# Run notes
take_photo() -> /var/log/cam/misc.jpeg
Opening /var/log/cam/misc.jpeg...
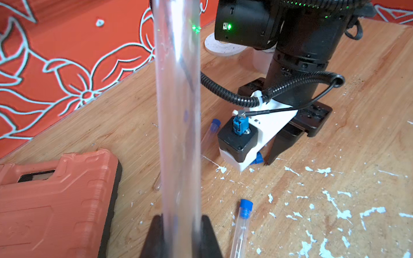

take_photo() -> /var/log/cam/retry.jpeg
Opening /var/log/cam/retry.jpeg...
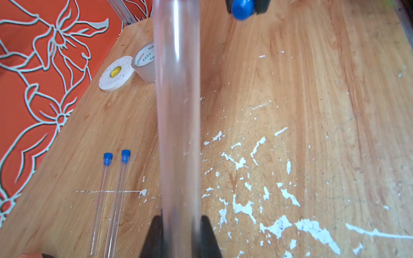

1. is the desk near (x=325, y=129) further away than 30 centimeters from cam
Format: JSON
{"value": false}
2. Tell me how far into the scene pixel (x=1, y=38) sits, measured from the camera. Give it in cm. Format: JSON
{"value_cm": 40.9}
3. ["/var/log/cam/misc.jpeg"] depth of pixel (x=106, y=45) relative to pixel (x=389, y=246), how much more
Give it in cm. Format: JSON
{"value_cm": 21.8}
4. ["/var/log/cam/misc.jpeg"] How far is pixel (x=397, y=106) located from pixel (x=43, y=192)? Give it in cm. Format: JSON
{"value_cm": 56.4}
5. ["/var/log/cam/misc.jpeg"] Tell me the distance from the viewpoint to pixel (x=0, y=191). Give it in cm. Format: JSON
{"value_cm": 26.6}
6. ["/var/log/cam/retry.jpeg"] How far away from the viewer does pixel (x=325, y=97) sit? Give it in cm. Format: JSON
{"value_cm": 27.4}
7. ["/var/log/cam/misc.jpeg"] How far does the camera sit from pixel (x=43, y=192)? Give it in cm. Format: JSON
{"value_cm": 26.0}
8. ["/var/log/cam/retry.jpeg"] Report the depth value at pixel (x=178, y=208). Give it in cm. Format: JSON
{"value_cm": 6.8}
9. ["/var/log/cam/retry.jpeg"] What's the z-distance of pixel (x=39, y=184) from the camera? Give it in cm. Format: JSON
{"value_cm": 41.8}
